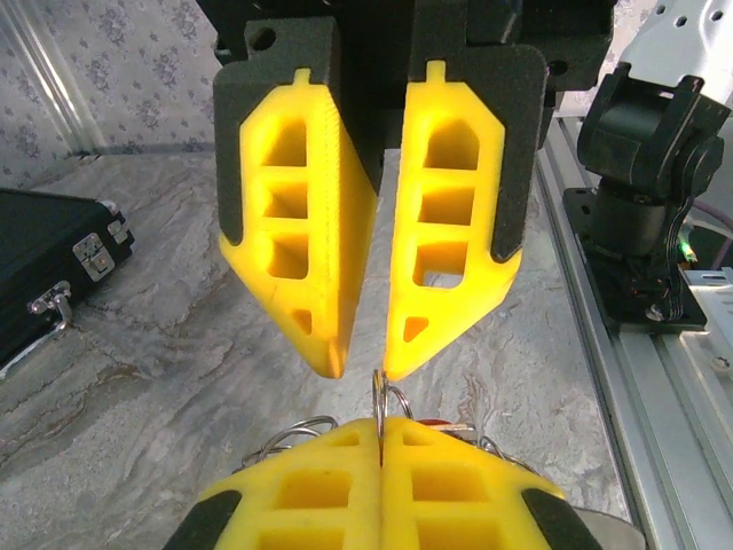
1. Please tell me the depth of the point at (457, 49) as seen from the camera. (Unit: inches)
The estimated depth of the point at (457, 49) from the camera is 3 in.
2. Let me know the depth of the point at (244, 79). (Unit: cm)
Seen from the camera, the point at (244, 79) lies at a depth of 9 cm.
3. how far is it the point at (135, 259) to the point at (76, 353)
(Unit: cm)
The 3D distance between the point at (135, 259) and the point at (76, 353) comes to 13 cm.
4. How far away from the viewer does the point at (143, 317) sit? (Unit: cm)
In this image, the depth of the point at (143, 317) is roughly 40 cm.
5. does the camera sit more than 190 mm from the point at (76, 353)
yep
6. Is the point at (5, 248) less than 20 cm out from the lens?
nope
